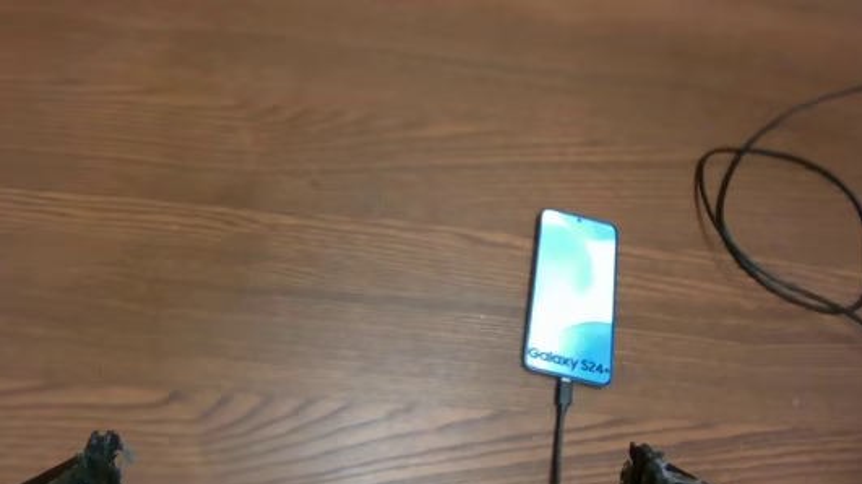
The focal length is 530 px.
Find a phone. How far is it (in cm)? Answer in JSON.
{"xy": [568, 335], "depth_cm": 44.8}
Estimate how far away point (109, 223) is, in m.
0.44
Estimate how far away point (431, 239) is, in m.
0.47
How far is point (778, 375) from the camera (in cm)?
46.8
